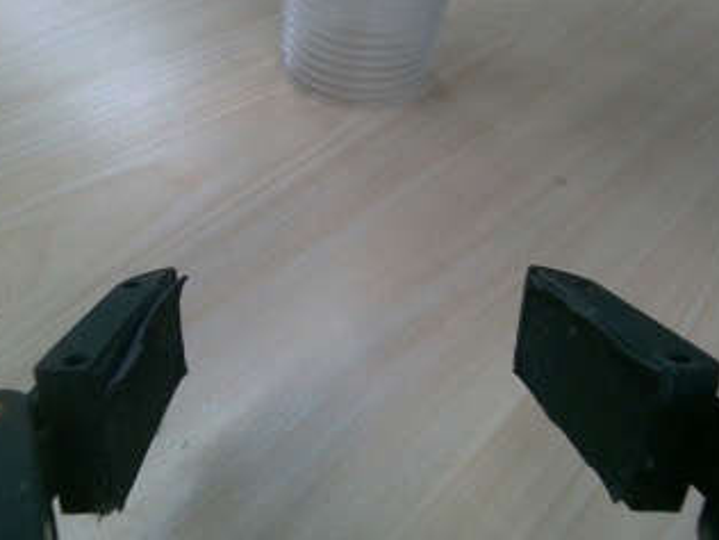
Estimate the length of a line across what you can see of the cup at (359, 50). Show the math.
Real size ≈ 6.5 cm
Opposite edges: (283, 50), (433, 50)
Apparent size = 433 - 283 = 150 px
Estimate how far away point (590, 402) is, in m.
0.078
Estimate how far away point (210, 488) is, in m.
0.125
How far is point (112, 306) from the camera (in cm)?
8.2
